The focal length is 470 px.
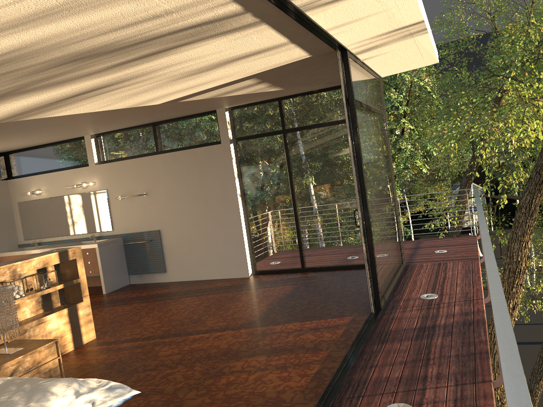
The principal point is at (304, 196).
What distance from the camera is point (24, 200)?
8138mm

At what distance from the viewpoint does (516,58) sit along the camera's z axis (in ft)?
22.9

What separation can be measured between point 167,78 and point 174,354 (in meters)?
2.34

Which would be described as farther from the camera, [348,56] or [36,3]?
[348,56]

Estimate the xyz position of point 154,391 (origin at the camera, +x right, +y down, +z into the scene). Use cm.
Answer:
(-108, 141, 338)

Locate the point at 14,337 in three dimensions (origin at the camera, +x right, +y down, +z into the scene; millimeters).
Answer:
(-2498, 1219, 4038)

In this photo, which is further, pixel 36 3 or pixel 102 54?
pixel 102 54

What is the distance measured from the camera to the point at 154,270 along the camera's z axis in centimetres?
735

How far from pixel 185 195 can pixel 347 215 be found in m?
2.49

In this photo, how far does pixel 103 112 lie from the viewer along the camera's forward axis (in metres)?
4.22

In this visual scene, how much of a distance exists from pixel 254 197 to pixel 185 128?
4.94 feet

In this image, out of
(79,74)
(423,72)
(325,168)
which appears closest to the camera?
(79,74)

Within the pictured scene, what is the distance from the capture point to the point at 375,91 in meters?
5.58

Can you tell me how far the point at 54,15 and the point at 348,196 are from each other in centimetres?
451

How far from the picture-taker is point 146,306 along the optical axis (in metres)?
5.93

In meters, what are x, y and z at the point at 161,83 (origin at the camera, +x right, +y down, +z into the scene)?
(-1.17, -0.92, 3.85)

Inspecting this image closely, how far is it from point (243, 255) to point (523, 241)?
4895 mm

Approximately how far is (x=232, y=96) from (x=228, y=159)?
1848mm

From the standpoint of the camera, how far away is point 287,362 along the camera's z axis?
3.57 m

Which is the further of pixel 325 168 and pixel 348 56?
pixel 325 168

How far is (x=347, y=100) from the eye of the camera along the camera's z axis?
4383 mm

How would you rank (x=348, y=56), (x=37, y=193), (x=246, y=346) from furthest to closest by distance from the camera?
(x=37, y=193) → (x=348, y=56) → (x=246, y=346)

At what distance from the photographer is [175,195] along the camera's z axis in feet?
23.3
